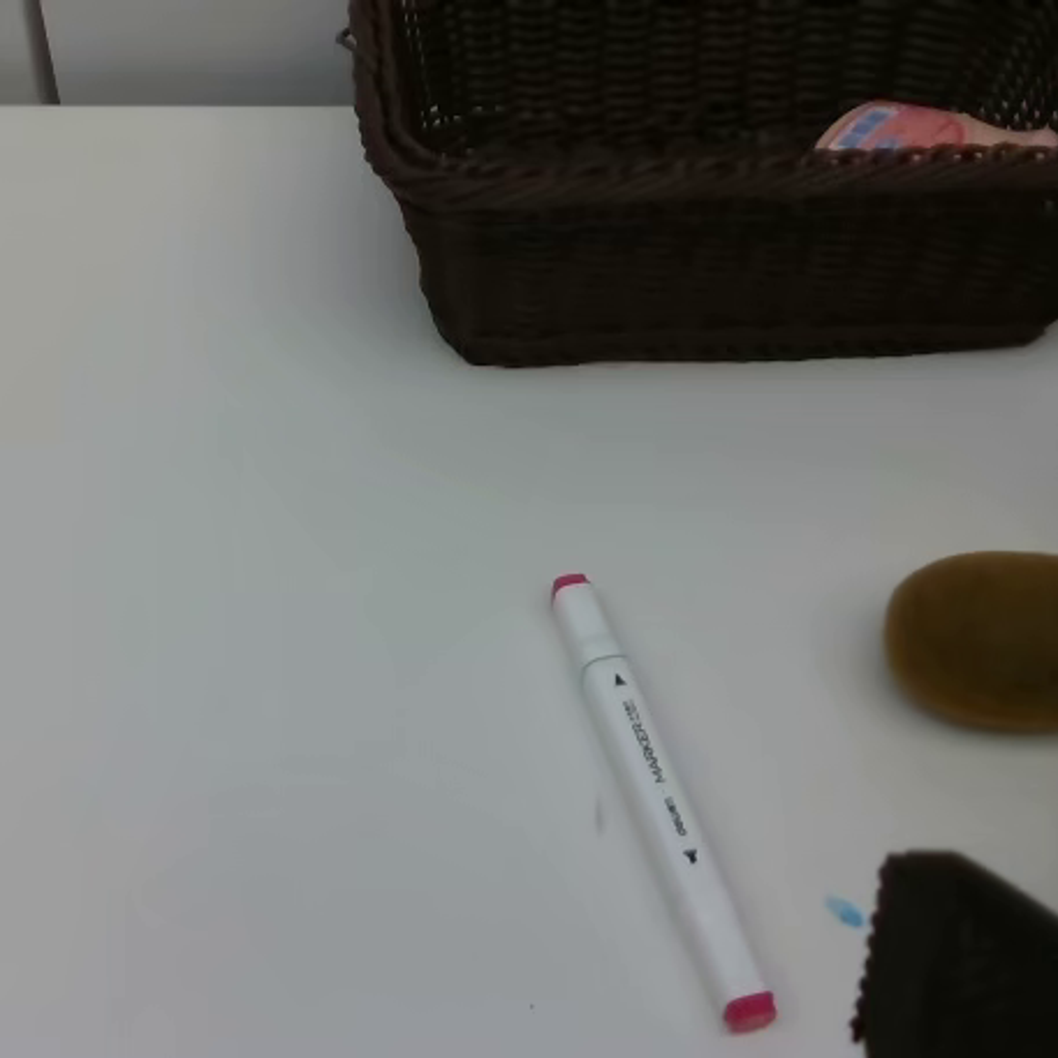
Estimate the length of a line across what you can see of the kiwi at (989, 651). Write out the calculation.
Actual span ≈ 5.8 cm
Endpoints: (989, 552), (989, 730)
Span in pixels = 730 − 552 = 178 px
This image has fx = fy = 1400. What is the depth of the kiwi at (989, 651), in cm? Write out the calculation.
Distance from the camera = focal length × actual span ÷ span in pixels = 1400 × 5.8 ÷ 178 = 45.6 cm
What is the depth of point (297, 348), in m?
0.56
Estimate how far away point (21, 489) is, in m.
0.51
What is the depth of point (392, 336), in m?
0.57
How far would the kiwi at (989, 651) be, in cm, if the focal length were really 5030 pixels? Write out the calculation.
Distance from the camera = focal length × actual span ÷ span in pixels = 5030 × 5.8 ÷ 178 = 163.9 cm
